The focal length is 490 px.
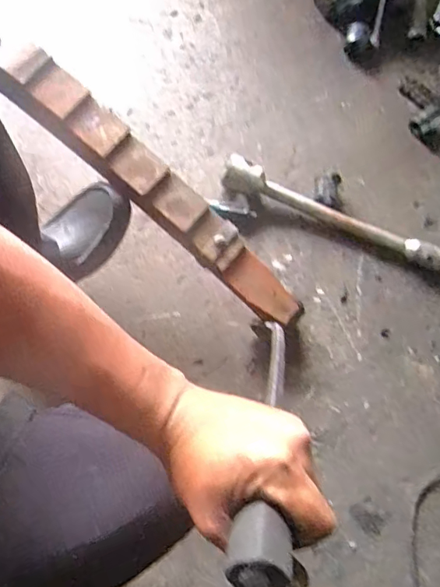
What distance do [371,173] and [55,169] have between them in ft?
1.87

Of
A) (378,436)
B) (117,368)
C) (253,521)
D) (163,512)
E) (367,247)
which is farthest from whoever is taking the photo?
(367,247)

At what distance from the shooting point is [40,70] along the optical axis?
2.281 feet

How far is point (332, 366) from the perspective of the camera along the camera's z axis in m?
0.82

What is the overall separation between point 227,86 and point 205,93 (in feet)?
0.15

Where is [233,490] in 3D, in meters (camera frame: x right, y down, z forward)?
(0.008, 0.122, 0.295)

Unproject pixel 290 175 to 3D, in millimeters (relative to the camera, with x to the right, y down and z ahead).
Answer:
(122, -209, 928)

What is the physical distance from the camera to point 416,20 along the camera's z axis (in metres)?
1.07

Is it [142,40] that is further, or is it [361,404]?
[142,40]

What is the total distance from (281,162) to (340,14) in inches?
13.33

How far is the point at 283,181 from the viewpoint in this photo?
0.92m

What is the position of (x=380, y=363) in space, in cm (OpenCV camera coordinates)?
(26.2, 11.9, 83.7)

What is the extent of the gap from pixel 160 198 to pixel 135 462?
39.8cm

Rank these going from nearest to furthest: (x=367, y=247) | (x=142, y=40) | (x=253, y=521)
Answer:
(x=253, y=521) → (x=367, y=247) → (x=142, y=40)

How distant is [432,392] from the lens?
83.1 centimetres

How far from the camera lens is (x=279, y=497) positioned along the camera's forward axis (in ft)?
0.95

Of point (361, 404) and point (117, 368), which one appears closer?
point (117, 368)

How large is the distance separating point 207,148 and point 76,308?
69.9cm

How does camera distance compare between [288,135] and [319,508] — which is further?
[288,135]

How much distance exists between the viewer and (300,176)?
3.042ft

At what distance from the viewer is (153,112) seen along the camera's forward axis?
36.94 inches

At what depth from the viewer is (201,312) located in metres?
0.83

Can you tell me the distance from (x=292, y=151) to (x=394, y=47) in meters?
0.30
